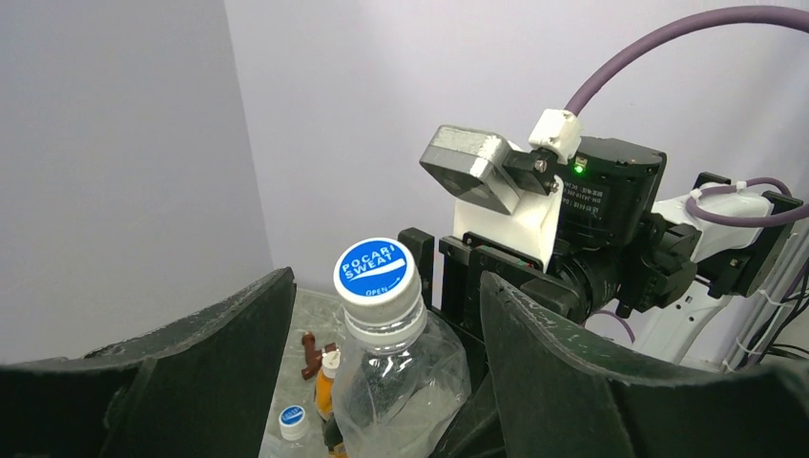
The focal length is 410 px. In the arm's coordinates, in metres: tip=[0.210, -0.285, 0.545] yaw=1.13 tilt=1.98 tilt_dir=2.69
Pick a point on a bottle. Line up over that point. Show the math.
Bottle: pixel (400, 391)
Where the gripper would land: (386, 279)
Offset right in the picture ≈ 0.004 m
Offset up in the picture ≈ -0.011 m
Picture right, in the arm's axes = (cos(yaw), sin(yaw)) = (cos(1.13), sin(1.13)) = (0.427, 0.904)
Picture up, in the arm's axes = (-sin(yaw), cos(yaw)) = (-0.904, 0.427)
Move = offset right × picture right + offset up × picture up = 0.004 × (0.427, 0.904) + (-0.011) × (-0.904, 0.427) = (0.012, -0.001) m
Goal = tip + move = (0.210, -0.285) + (0.012, -0.001) = (0.222, -0.286) m
Distance to move = √(0.012² + (-0.001)²) = 0.012 m
Lined up before the move (within 0.02 m)? 0.012 < 0.02, so yes
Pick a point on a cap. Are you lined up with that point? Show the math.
Cap: pixel (293, 424)
Where the gripper would land: (386, 279)
Offset right in the picture ≈ -0.121 m
Offset up in the picture ≈ 0.177 m (measured parallel to the ground, though from here the point appears below the landing spot)
Picture right, in the arm's axes = (cos(yaw), sin(yaw)) = (cos(1.13), sin(1.13)) = (0.427, 0.904)
Picture up, in the arm's axes = (-sin(yaw), cos(yaw)) = (-0.904, 0.427)
Move = offset right × picture right + offset up × picture up = -0.121 × (0.427, 0.904) + 0.177 × (-0.904, 0.427) = (-0.212, -0.034) m
Goal = tip + move = (0.210, -0.285) + (-0.212, -0.034) = (-0.002, -0.319) m
Distance to move = √((-0.212)² + (-0.034)²) = 0.215 m
Lined up (within 0.02 m)? 0.215 ≥ 0.02, so no
